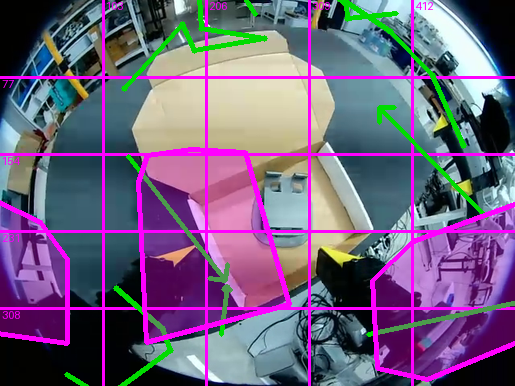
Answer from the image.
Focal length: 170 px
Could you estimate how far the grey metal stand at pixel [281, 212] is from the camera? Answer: 20.5 centimeters
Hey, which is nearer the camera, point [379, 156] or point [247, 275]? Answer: point [247, 275]
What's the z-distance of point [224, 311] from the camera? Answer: 18.2 centimeters
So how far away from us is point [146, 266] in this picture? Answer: 6.4 centimeters
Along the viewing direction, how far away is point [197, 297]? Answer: 18.5 centimeters
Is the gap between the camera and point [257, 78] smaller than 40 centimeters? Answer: yes
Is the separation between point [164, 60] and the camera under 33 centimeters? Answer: yes
